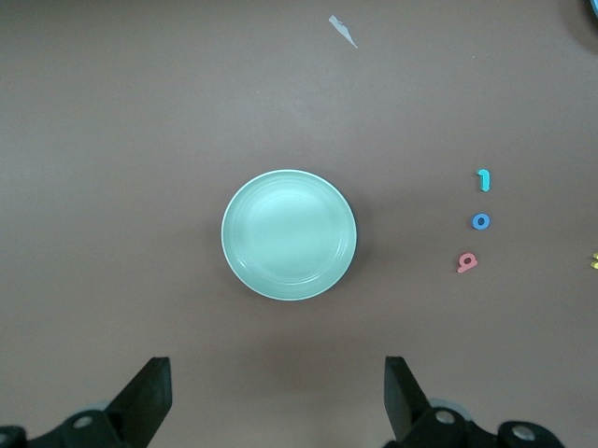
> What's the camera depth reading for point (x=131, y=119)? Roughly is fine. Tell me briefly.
Approximately 53 cm.
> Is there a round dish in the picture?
Yes, there is a round dish in the picture.
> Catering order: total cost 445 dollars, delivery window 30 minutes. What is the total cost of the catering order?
The total cost of the catering order is 445 dollars.
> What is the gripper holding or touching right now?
Nothing
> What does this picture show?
A mint-green plate sits on a plain grey-brown surface with a few small colorful number-shaped pieces to its right and two black gripper fingers at the bottom edge.
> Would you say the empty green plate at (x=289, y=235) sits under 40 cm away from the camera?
Nope.
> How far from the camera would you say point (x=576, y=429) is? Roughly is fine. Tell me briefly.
Around 61 cm.
